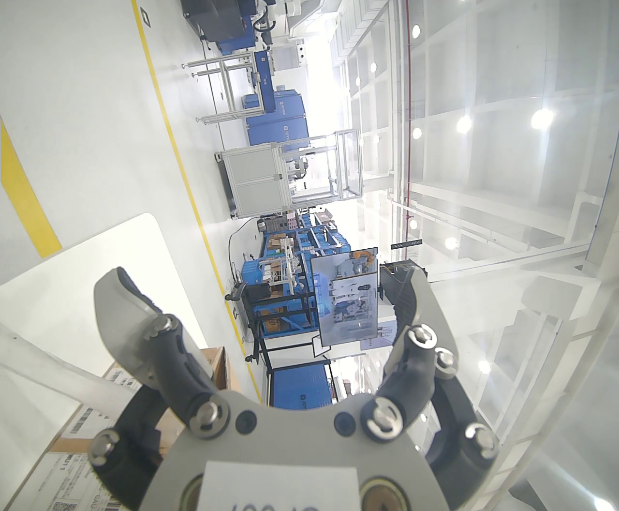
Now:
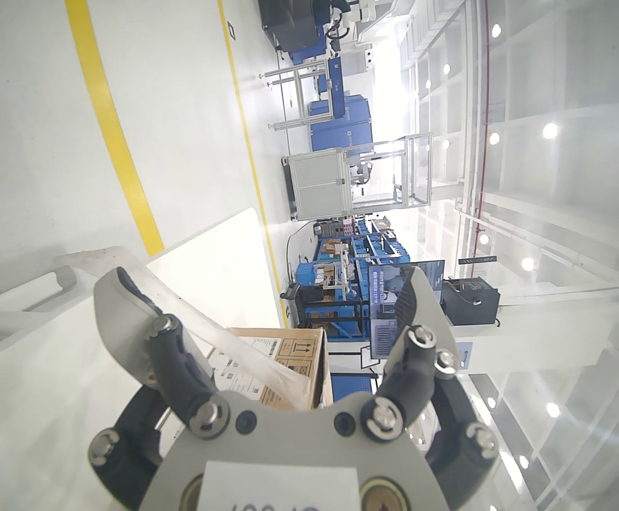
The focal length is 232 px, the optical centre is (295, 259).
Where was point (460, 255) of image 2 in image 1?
[395, 240]
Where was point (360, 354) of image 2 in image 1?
[311, 344]
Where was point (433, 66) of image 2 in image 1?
[361, 63]
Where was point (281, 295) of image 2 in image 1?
[226, 297]
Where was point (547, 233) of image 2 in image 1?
[464, 216]
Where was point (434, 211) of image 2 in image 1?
[370, 201]
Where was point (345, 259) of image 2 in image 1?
[289, 253]
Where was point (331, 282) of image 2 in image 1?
[278, 278]
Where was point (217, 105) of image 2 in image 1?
[130, 97]
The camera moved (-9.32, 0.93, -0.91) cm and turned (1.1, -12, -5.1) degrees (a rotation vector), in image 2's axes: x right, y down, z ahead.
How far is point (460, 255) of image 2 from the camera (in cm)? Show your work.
Match in image 1: (395, 240)
Lens distortion: small
Corrected for the turn = (395, 240) rotated by (-1.1, 12, 5.1) degrees = (460, 255)
Parallax in x = 460 − 460 = 0 px, too small to triangulate
Depth by eye ≈ 697.2 cm
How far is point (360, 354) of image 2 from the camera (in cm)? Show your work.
Match in image 1: (311, 344)
Lens distortion: small
Corrected for the turn = (311, 344) rotated by (-1.1, 12, 5.1) degrees = (353, 355)
Parallax in x = 353 − 360 = -7 px, too small to triangulate
Depth by eye ≈ 352.1 cm
